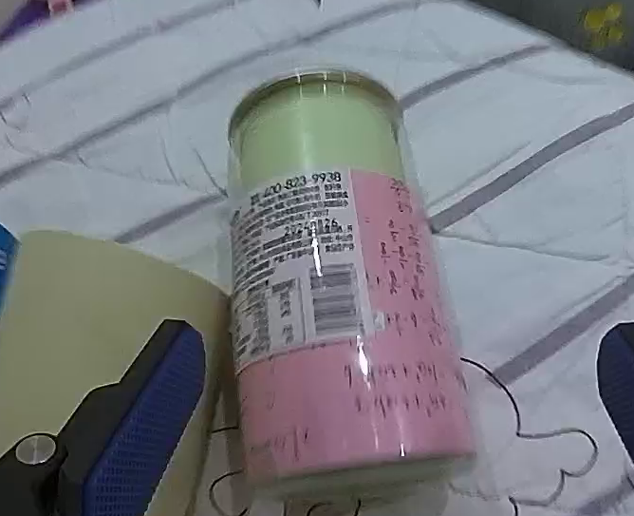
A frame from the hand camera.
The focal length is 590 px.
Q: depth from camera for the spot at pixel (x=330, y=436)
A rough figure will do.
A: 14cm
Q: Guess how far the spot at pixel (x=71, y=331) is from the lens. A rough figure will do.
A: 16cm
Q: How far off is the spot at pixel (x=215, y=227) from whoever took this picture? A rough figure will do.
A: 24cm
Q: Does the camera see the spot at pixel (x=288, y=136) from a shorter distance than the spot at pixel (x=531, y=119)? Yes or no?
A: Yes
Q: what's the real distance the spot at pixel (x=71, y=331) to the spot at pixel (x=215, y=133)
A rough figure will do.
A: 14cm
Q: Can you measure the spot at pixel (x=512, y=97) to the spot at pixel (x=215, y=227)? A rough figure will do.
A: 15cm
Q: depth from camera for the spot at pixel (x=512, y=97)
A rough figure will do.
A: 25cm
